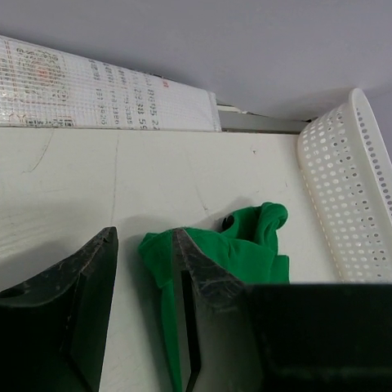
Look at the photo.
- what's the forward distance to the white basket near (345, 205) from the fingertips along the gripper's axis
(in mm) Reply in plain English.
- The along-axis distance from the fingertips to the white basket near (345, 205) works out to 180 millimeters.
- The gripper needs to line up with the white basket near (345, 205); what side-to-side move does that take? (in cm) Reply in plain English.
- Measured left/right from the fingertips, the white basket near (345, 205) sits 25.6 centimeters to the right.
